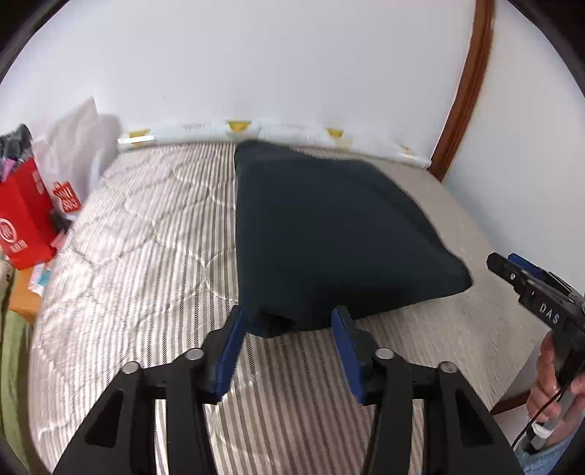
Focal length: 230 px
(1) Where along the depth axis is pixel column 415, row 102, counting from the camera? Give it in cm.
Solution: 47
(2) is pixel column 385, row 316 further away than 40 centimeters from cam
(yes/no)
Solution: No.
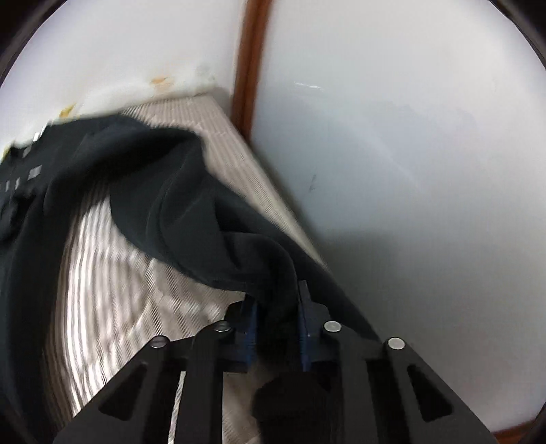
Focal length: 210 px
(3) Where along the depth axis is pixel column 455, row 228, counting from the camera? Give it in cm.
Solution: 14
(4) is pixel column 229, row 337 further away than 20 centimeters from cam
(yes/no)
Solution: No.
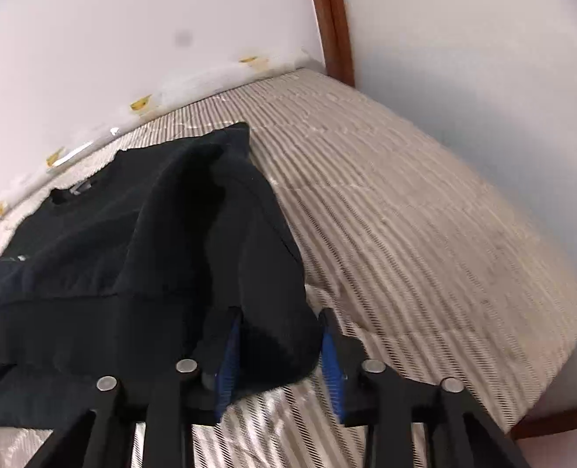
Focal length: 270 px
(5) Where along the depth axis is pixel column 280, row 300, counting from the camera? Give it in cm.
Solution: 12
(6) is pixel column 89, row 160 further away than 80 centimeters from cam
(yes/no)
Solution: No.
